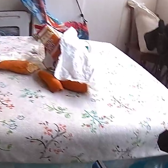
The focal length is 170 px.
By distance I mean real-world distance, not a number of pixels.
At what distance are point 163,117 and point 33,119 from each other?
0.728 feet

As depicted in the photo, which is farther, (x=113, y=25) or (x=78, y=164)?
(x=113, y=25)

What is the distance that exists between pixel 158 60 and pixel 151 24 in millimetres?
333

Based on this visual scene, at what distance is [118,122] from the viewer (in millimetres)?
238

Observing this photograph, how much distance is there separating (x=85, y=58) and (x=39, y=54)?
16.8 centimetres

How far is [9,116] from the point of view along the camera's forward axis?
19.8 cm

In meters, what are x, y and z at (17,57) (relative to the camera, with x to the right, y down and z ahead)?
(-0.151, -0.067, 0.371)

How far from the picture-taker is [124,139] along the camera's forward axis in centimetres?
22.8

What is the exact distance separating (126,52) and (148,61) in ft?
0.896

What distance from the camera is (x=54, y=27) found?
129.8cm

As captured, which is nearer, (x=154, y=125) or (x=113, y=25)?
(x=154, y=125)

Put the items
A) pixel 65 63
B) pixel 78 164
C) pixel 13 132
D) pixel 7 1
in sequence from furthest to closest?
pixel 7 1
pixel 65 63
pixel 78 164
pixel 13 132

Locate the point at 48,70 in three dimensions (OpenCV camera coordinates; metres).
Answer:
(-0.074, -0.030, 0.356)

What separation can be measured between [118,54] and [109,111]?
366mm

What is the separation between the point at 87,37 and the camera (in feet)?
4.670

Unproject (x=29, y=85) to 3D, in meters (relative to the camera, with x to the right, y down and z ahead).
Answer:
(-0.094, 0.001, 0.285)

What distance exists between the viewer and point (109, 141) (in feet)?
0.719

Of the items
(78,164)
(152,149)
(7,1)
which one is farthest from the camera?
(7,1)

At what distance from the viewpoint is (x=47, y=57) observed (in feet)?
1.167

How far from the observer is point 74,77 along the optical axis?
11.34 inches

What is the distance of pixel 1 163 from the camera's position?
0.628 feet

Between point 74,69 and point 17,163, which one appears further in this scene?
point 74,69

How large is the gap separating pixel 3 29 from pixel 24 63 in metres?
1.123
